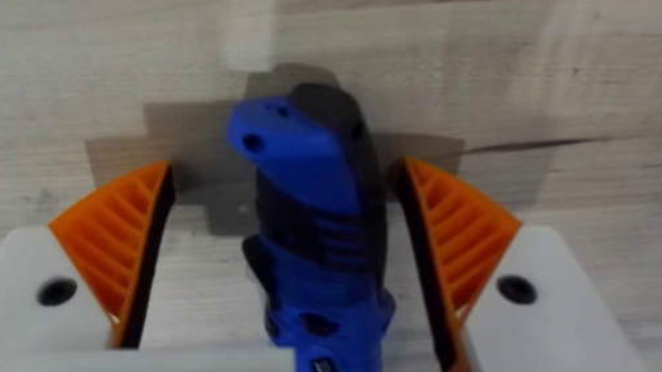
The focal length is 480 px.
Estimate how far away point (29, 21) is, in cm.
16.5
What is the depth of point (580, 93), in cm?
18.1
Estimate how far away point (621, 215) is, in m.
0.21
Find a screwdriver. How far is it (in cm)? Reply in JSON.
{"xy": [317, 255], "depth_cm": 15.9}
